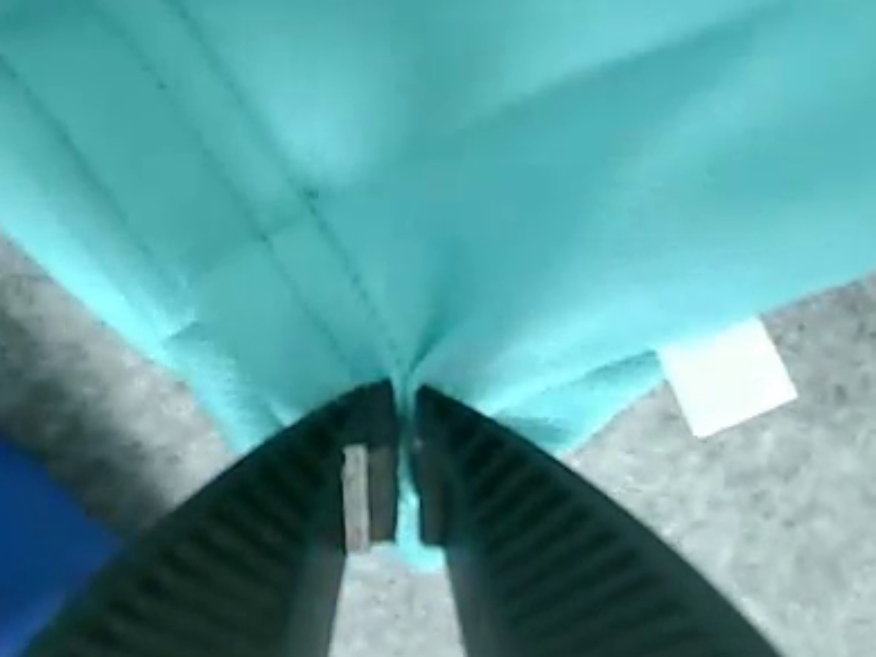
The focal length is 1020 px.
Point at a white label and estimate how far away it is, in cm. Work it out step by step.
Location: (728, 375)
Edge pixels: (675, 397), (779, 354)
Apparent span = sqrt((779 - 675)^2 + (397 - 354)^2) = 113 px
Physical span ≈ 1.8 cm
Depth = focal length * physical span / apparent span = 1020 * 1.8 / 113 = 16.2 cm
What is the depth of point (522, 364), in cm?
13.4
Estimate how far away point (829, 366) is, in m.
0.16
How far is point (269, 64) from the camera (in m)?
0.12
